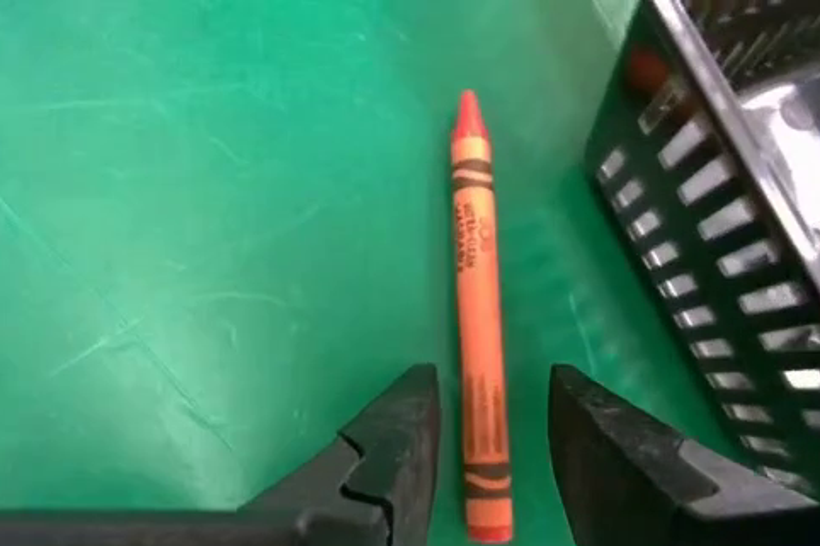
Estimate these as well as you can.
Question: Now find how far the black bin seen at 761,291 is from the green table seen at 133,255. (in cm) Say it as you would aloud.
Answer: Eleven centimetres.

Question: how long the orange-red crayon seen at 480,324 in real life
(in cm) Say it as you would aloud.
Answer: Nine centimetres.

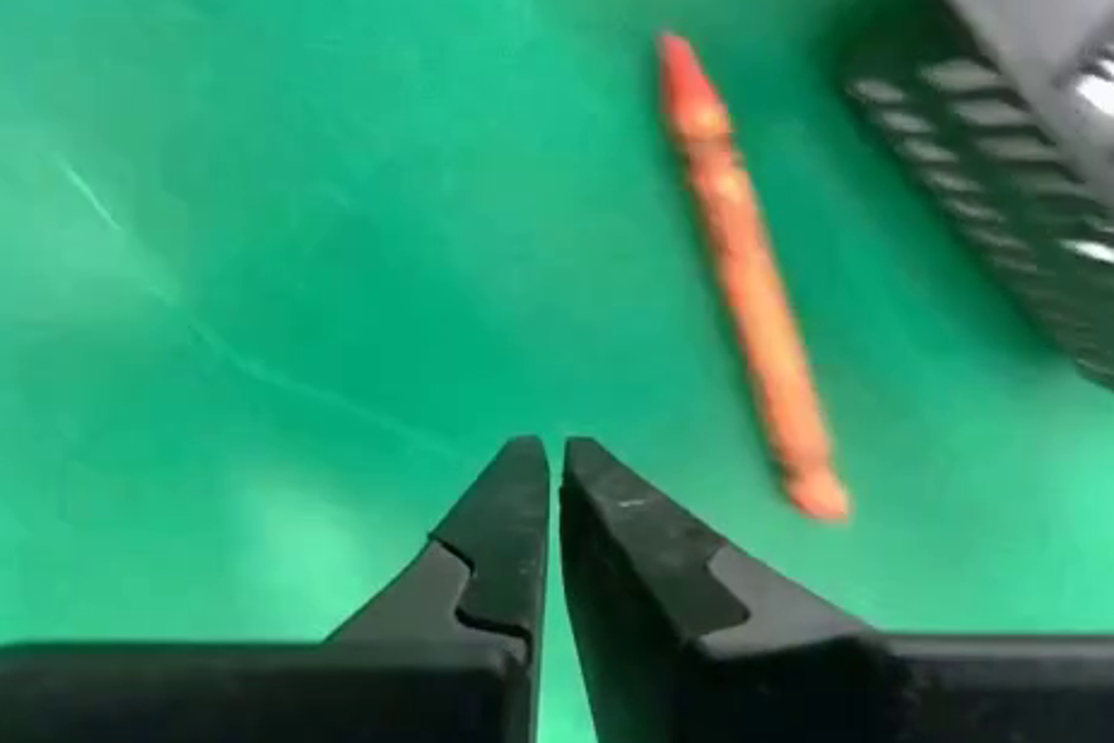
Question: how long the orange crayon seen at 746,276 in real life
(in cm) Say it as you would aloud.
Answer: Ten centimetres.

